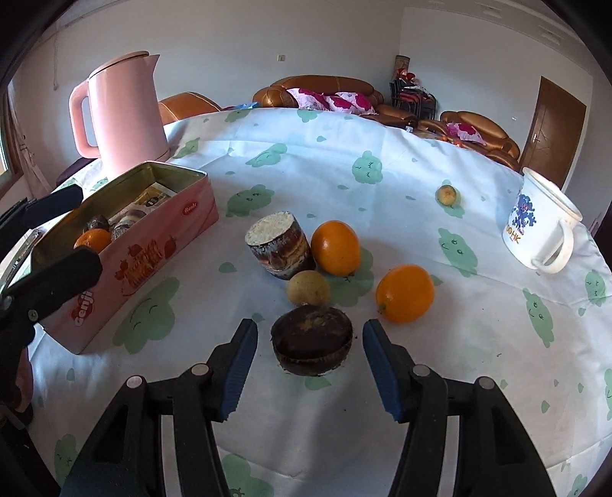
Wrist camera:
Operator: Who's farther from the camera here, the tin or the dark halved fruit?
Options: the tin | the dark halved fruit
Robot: the tin
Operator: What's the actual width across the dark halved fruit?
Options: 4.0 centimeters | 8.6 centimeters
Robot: 4.0 centimeters
